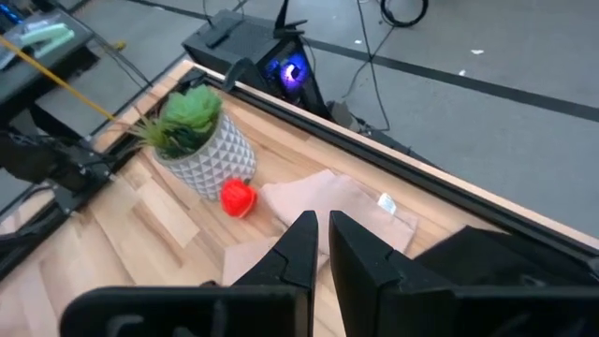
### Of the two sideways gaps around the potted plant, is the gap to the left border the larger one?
No

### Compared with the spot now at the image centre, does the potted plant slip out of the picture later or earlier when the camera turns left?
Later

